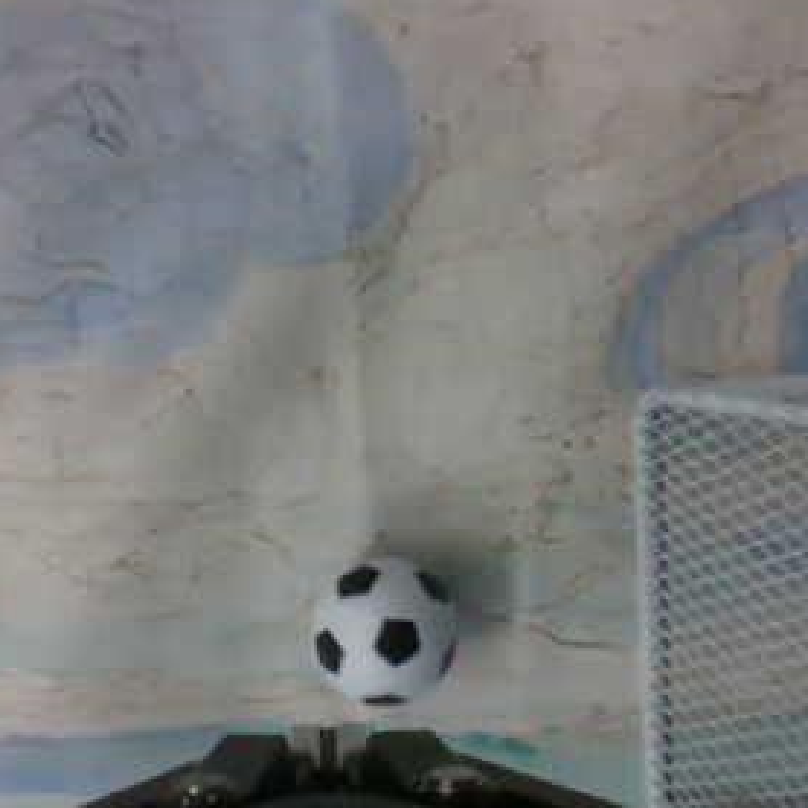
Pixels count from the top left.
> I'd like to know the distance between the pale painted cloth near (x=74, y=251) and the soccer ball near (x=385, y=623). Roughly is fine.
about 117 mm
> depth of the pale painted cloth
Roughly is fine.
about 320 mm
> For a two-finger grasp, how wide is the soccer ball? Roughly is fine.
about 33 mm
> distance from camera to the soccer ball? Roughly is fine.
about 296 mm
